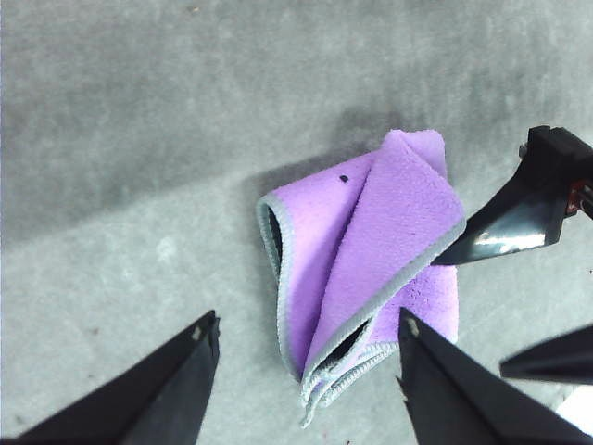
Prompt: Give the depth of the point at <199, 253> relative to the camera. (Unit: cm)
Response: Its depth is about 19.9 cm.

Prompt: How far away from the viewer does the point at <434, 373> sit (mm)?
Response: Estimated at 94 mm.

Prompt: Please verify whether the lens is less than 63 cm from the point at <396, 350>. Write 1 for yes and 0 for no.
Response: 1

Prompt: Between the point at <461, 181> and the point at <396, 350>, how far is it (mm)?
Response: Just about 123 mm.

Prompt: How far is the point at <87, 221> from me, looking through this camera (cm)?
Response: That's 17.3 cm.

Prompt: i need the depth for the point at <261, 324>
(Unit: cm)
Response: About 22.2 cm from the camera.

